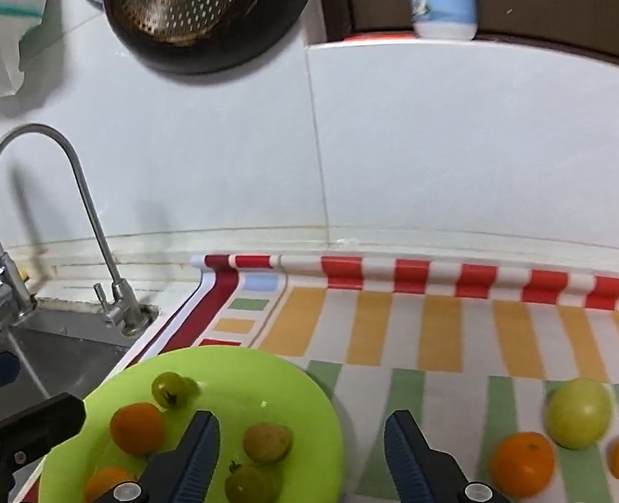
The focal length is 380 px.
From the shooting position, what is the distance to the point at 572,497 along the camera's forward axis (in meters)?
0.16

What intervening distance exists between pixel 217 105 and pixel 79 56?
21.2 cm

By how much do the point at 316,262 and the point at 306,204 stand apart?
0.200 ft

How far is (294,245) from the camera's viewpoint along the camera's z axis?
0.41 m

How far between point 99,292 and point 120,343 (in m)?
0.07

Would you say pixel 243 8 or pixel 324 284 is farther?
pixel 324 284

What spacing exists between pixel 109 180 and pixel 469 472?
496mm

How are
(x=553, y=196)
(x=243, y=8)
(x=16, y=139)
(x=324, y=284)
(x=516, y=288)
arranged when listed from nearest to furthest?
1. (x=243, y=8)
2. (x=553, y=196)
3. (x=516, y=288)
4. (x=324, y=284)
5. (x=16, y=139)

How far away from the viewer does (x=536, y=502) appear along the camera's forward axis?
0.16 metres

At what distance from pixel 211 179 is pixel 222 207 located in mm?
35

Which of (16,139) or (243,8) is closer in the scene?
(243,8)

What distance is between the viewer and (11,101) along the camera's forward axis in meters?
0.42

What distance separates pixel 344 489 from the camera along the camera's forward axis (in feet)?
0.65

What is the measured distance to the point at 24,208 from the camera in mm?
516

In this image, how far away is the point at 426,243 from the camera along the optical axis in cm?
37.4

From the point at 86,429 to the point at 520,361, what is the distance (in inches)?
14.03

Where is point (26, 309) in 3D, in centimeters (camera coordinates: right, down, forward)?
(-45.6, 7.3, 48.7)

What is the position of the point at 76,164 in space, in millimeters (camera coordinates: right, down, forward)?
(-228, -96, 322)

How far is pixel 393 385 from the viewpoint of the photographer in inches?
10.65

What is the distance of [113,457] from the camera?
0.722 ft

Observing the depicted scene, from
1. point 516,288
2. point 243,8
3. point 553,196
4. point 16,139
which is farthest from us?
point 16,139

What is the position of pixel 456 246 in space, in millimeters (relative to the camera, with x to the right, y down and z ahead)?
(147, -8, 366)
